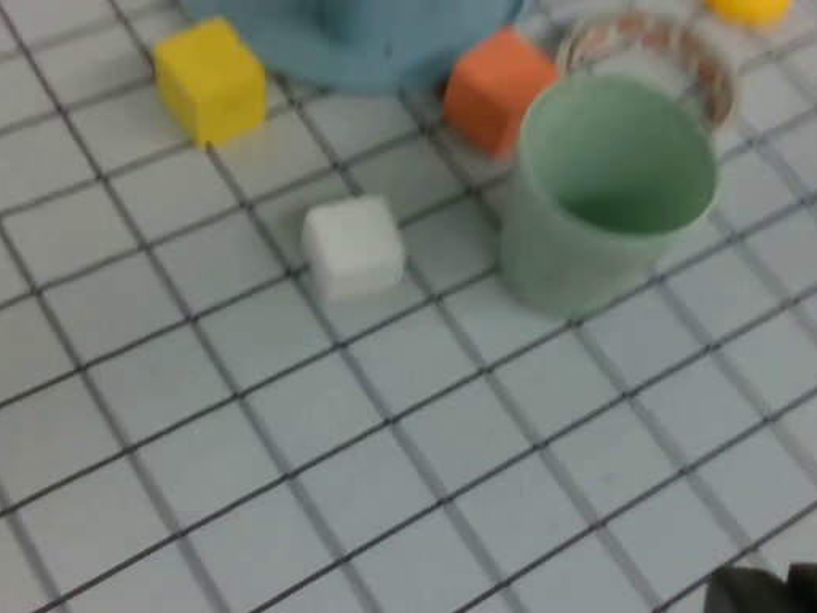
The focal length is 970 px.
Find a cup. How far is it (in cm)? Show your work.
Pixel: (616, 174)
Edge pixels: (590, 309), (633, 80)
Span in pixels = √((633 - 590)² + (309 - 80)²) = 233 px
Real span ≈ 9.6 cm
Depth = focal length · real span / span in pixels = 970 · 9.6 / 233 = 40.0 cm
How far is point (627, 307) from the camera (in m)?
0.447
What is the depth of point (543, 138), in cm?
40.9
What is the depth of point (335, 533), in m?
0.382
